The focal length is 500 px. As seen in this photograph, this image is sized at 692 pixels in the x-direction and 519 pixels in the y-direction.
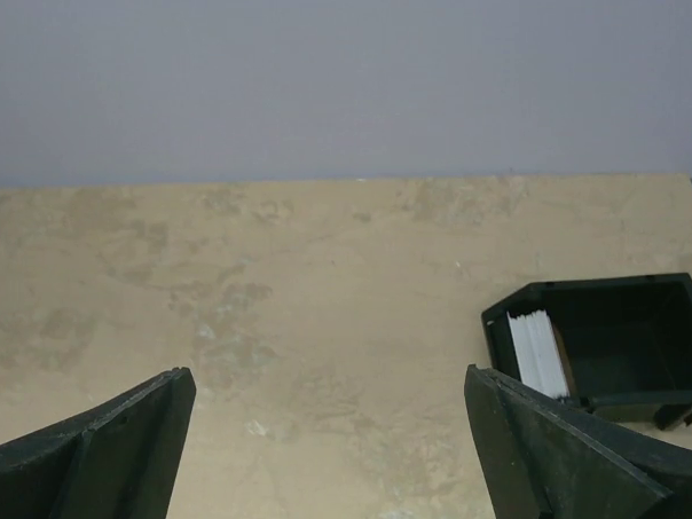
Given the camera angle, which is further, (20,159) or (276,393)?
(20,159)

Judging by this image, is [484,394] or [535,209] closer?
[484,394]

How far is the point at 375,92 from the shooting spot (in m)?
0.57

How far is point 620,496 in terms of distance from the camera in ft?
0.23

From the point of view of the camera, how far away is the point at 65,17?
0.54m

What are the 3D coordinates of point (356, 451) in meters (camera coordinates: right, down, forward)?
(0.010, 0.181, 0.463)

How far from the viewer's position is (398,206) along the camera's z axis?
641 mm

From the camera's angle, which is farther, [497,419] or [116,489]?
[497,419]

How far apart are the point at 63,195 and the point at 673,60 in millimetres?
790

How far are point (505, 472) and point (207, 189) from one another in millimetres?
643

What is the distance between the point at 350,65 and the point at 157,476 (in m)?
0.51

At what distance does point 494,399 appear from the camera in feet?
0.41

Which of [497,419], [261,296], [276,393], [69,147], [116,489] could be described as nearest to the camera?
[116,489]

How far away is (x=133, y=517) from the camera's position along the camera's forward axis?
10.2cm

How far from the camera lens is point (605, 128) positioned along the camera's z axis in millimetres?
586

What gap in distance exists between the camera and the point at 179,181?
71.5cm

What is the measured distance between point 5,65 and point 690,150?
82.9 cm

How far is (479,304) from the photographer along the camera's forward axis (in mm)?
544

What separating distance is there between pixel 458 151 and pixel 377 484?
1.322 feet

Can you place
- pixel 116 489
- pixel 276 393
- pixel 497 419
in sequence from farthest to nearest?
pixel 276 393 → pixel 497 419 → pixel 116 489

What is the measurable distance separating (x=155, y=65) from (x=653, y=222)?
60.8 cm

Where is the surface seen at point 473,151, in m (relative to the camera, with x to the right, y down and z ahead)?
(0.160, -0.135, 0.630)

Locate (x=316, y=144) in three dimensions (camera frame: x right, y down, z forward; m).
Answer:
(-0.038, -0.147, 0.644)
